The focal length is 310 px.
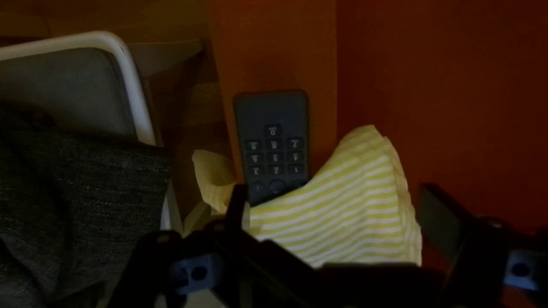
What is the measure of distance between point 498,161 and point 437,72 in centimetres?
15.9

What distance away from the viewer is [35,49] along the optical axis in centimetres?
42.6

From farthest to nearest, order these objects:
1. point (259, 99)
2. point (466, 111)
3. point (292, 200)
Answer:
point (466, 111) → point (292, 200) → point (259, 99)

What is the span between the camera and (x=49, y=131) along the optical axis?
0.402 meters

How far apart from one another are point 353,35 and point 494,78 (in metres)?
0.185

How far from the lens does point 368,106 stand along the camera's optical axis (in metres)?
0.421

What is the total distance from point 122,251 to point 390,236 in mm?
379

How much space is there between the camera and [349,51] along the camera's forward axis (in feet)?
1.303

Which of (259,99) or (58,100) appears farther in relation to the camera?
(58,100)

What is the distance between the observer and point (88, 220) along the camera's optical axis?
1.384 feet

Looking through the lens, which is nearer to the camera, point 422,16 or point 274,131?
point 274,131

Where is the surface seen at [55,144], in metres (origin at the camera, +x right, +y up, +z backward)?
(-0.279, 0.015, -0.398)

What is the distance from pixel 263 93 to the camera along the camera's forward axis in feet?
0.628

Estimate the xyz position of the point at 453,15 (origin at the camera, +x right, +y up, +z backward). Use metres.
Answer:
(0.209, 0.167, -0.370)

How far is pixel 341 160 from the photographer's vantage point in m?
0.226

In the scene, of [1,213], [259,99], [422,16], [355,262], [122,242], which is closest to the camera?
[259,99]

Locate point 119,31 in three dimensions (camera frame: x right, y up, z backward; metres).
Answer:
(-0.426, 0.342, -0.859)

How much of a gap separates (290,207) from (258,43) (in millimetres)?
112

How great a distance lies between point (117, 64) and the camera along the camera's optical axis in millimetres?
431

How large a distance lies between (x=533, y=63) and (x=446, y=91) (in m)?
0.101

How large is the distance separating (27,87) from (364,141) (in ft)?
1.478

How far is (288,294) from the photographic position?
0.078 m
